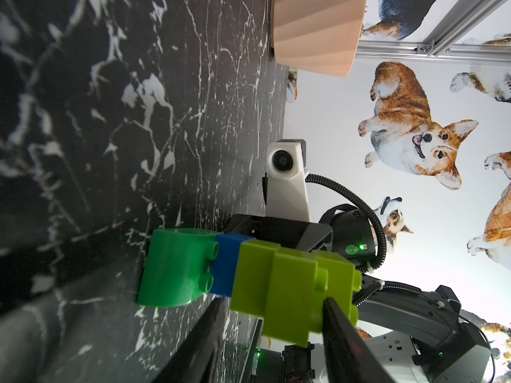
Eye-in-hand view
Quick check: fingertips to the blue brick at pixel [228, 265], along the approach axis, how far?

The remaining forward travel before the fingers are even with the blue brick at pixel [228, 265] is 22 mm.

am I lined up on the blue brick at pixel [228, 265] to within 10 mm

no

